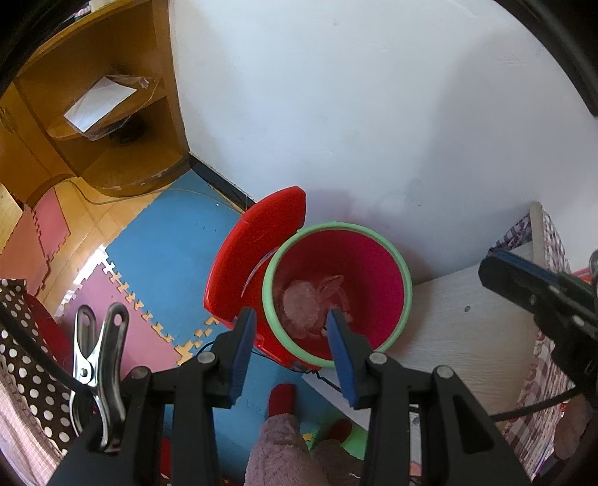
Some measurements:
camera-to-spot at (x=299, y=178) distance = 21 inches
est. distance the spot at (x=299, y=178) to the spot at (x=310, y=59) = 12 inches
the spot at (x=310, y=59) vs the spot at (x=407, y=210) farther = the spot at (x=407, y=210)
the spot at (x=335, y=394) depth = 18 inches
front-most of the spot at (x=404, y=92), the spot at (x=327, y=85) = the spot at (x=404, y=92)
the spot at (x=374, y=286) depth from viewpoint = 18 inches
